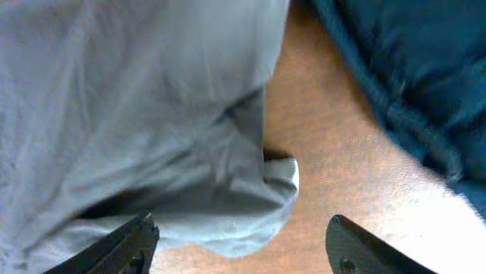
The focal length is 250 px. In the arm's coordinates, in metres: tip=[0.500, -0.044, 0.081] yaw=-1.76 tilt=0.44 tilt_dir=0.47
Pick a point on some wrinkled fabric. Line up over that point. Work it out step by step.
Wrinkled fabric: at (134, 76)
Where the gripper would land: (274, 175)
Offset right in the image ≈ -0.115 m
Offset up in the image ≈ 0.075 m
Image right, in the arm's axes = (cos(yaw), sin(yaw)) = (cos(-1.76), sin(-1.76)) = (-0.188, -0.982)
Image up, in the arm's axes = (-sin(yaw), cos(yaw)) = (0.982, -0.188)
Move = offset right × image right + offset up × image up = -0.115 × (-0.188, -0.982) + 0.075 × (0.982, -0.188) = (0.095, 0.099) m
Goal = tip + move = (0.500, -0.044) + (0.095, 0.099) = (0.595, 0.055) m
Length of the move = √(0.095² + 0.099²) = 0.137 m
Lined up before moving (within 0.02 m)? 0.137 ≥ 0.02, so no
